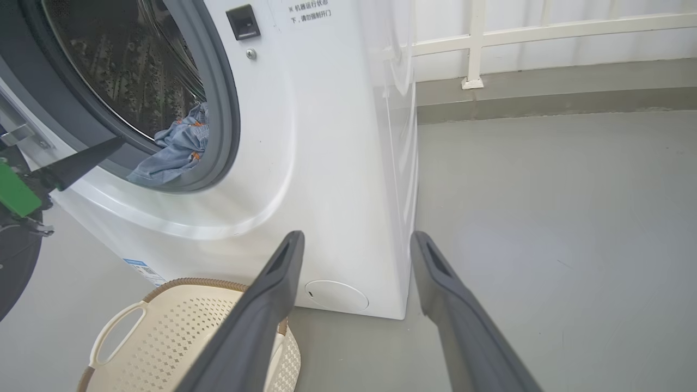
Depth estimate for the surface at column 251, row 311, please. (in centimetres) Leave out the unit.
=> 6.7
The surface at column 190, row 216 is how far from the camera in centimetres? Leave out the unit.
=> 38.9
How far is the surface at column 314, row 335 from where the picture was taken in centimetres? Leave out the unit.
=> 45.6
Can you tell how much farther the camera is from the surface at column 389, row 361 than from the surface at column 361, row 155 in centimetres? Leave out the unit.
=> 17.0
